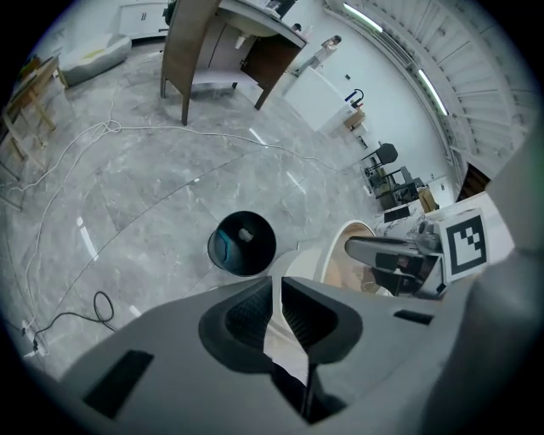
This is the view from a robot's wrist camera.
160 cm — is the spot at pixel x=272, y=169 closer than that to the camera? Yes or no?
Yes
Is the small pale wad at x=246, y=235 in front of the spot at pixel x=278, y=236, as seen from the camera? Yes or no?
Yes
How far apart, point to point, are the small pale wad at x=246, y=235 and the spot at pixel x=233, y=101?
116.3 cm
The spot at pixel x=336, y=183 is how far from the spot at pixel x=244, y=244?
123.7 cm
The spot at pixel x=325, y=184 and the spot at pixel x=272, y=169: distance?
62.9 cm
